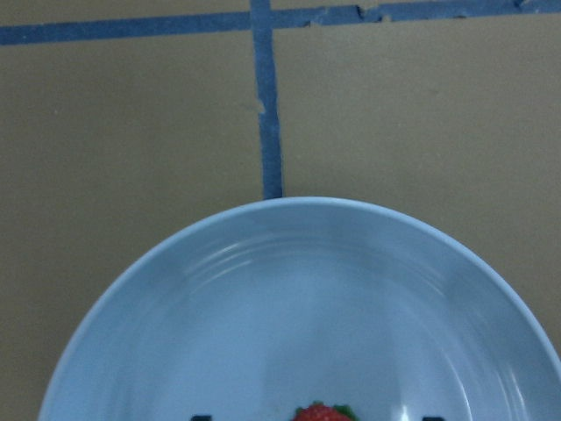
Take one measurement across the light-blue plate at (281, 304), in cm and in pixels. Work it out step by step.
Physical size ≈ 16.3 cm
Opposite edges: (92, 309), (528, 309)
Size in pixels = 528 − 92 = 436 px
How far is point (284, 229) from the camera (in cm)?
16.9
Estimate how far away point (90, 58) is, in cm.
19.2
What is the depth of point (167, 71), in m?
0.192
